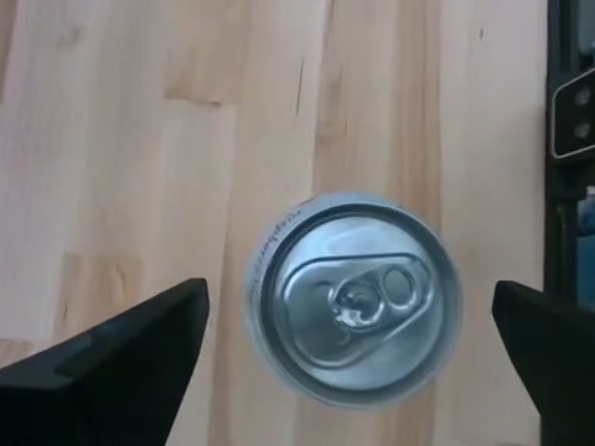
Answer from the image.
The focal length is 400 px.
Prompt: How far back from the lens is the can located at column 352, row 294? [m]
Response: 0.107

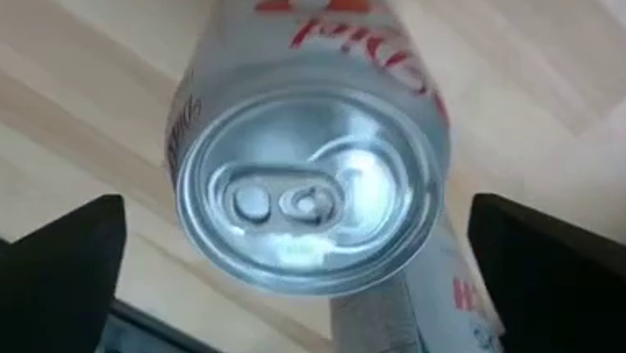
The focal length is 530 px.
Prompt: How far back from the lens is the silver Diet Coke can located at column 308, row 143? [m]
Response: 0.103

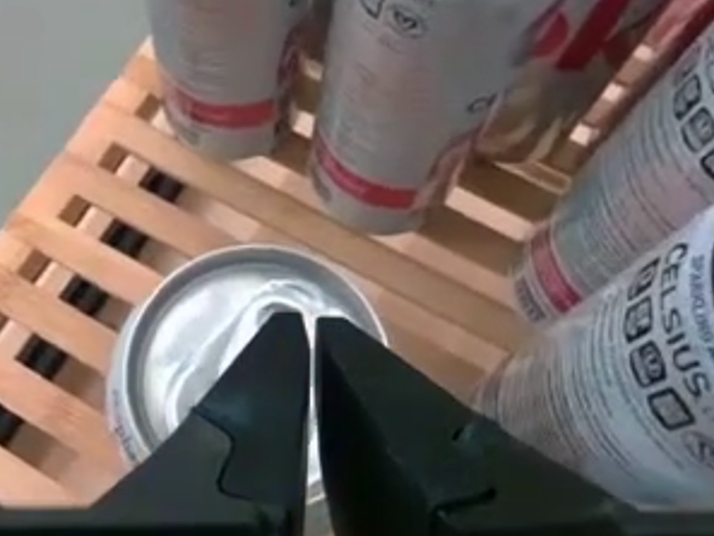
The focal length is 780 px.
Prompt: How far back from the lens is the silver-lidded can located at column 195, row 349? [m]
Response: 0.155

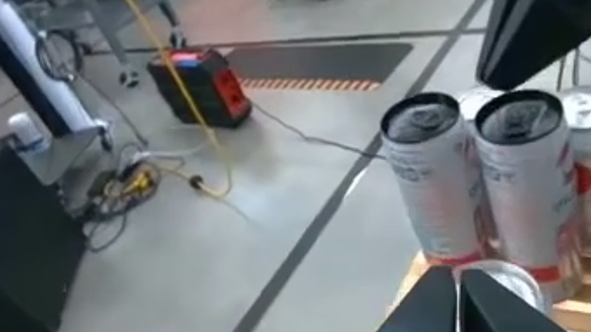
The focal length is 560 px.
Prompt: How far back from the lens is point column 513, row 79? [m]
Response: 0.195

